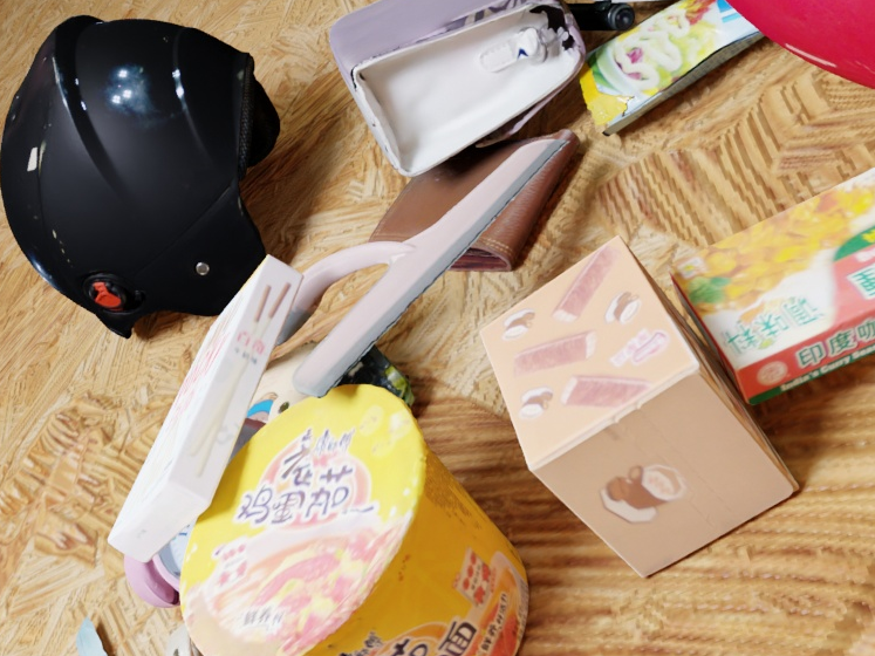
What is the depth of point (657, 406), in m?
0.425
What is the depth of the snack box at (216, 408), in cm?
57.0
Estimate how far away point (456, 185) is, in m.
0.688
